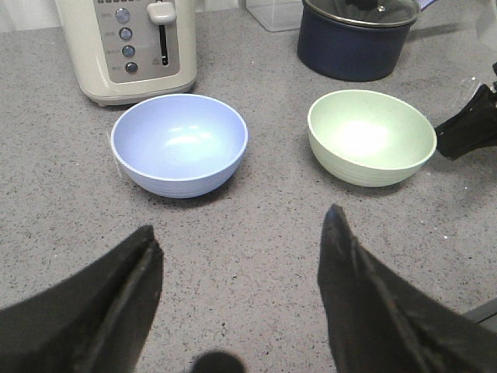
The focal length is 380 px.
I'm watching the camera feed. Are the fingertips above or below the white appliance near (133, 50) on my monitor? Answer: Below
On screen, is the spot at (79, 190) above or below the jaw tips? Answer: Above
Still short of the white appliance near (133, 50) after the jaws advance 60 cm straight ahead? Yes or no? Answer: No
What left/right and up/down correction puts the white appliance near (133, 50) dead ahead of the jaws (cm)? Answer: Left by 12.4 cm, up by 4.7 cm
